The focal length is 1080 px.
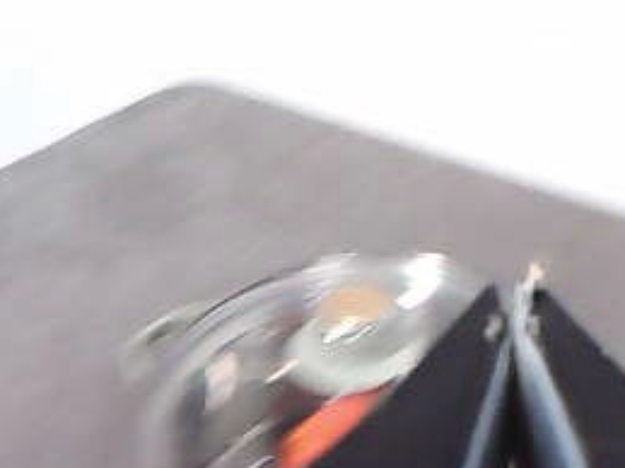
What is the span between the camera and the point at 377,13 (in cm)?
107.0

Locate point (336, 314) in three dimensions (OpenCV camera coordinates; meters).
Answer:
(0.013, 0.043, 0.605)

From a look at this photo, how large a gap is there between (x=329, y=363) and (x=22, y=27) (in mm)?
911

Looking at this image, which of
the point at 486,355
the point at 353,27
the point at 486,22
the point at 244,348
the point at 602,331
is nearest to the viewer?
the point at 486,355

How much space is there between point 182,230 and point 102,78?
40.0 cm

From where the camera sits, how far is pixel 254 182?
1077 mm

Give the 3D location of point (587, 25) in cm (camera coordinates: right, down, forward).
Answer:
(24.0, -18.3, 92.9)

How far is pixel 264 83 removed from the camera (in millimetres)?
1213

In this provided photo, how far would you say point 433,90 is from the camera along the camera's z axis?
3.554 feet

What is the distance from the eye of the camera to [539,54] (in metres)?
0.980

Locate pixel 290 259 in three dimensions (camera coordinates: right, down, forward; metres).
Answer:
(-0.018, 0.021, 0.971)

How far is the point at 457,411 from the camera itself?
0.321ft

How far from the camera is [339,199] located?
41.11 inches

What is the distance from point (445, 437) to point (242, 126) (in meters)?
1.086

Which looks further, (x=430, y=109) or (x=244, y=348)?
(x=430, y=109)

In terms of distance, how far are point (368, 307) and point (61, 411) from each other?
12.58 inches

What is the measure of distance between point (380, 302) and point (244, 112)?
621 mm

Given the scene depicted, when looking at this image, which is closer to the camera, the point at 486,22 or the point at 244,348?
the point at 244,348

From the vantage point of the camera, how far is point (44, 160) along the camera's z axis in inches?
44.52

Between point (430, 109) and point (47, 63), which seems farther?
point (47, 63)

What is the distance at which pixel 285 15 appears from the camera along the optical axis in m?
1.141

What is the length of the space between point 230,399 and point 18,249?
377mm

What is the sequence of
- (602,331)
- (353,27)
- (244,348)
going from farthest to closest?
(353,27) → (602,331) → (244,348)
